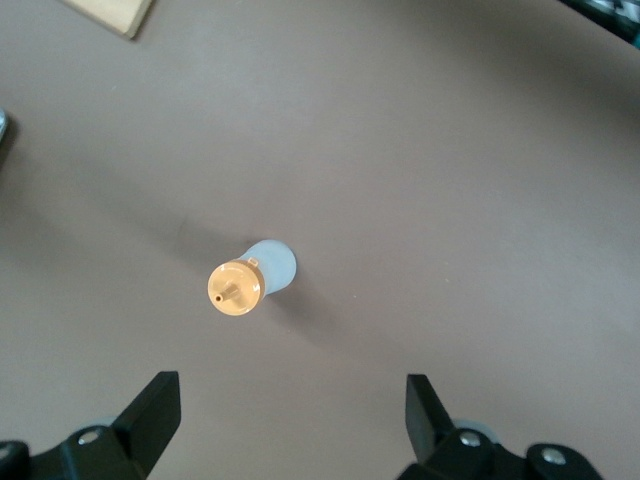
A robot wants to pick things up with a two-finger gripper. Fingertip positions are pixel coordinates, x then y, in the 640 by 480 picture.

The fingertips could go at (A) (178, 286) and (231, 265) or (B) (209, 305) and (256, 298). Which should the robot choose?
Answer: B

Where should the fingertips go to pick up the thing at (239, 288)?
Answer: [[208, 267], [248, 315]]

